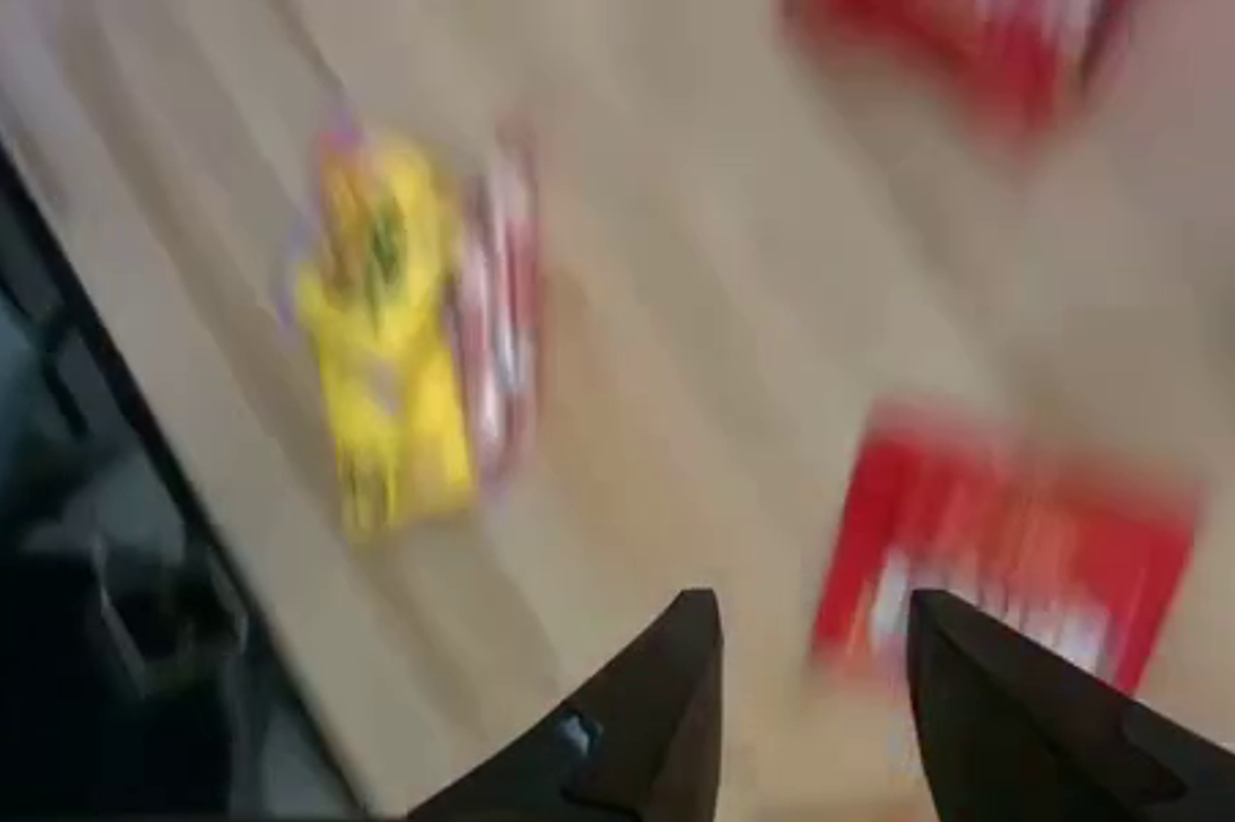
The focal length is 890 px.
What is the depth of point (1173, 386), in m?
0.200
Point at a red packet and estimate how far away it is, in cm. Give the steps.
Location: (984, 520)
Edges: (839, 532), (1162, 622)
Size in pixels = √((1162 - 839)² + (622 - 532)²) = 335 px
True size ≈ 8.3 cm
Depth = focal length × true size / size in pixels = 890 × 8.3 / 335 = 22.1 cm
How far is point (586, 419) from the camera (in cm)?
28.0
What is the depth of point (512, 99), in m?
0.268
